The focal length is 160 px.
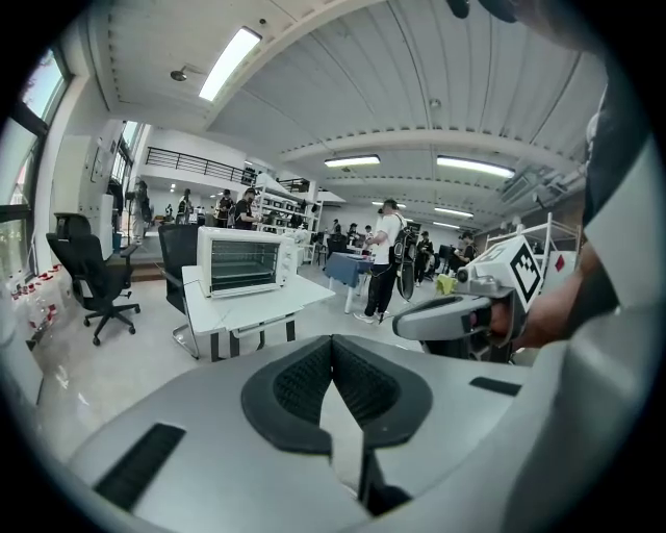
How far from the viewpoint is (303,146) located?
117.05 inches

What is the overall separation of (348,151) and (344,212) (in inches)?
93.06

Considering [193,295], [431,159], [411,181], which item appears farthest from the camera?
[411,181]

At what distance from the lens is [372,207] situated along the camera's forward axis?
15.758ft

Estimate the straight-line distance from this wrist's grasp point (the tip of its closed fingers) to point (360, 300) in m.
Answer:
2.684

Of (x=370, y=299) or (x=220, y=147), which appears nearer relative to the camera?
(x=370, y=299)

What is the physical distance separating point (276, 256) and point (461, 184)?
14.541ft

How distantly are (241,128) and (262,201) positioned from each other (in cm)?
156.4

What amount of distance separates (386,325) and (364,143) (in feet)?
9.666

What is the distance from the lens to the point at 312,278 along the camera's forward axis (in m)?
3.422

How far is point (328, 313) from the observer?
2103mm

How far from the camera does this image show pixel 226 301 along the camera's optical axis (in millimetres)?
563

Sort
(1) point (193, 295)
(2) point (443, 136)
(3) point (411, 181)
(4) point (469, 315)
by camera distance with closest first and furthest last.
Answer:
(4) point (469, 315)
(1) point (193, 295)
(2) point (443, 136)
(3) point (411, 181)

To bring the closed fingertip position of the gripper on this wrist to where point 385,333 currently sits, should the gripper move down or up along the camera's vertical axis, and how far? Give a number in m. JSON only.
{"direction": "down", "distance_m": 0.858}

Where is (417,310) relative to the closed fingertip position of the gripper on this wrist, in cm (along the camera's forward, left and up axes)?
(3.9, -8.3, 0.2)

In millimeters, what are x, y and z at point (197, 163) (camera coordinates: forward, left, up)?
(4112, 4890, 3582)

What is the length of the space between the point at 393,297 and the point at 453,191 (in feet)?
10.721

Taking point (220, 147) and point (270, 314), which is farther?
point (220, 147)

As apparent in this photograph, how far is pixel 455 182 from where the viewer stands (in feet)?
9.812

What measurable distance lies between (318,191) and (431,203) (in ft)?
12.597

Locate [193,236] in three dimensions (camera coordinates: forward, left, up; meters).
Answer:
(1.065, 1.165, 0.211)

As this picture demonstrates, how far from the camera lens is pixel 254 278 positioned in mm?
736

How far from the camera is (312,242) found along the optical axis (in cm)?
473.7

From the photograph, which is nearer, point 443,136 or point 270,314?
point 270,314

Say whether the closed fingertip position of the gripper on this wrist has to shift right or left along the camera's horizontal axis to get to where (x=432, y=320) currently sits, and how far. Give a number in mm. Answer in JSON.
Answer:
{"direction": "right", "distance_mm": 88}

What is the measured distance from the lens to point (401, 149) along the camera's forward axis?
2.345 m

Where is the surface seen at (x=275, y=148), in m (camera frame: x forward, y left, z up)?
(3.122, 1.321, 2.689)
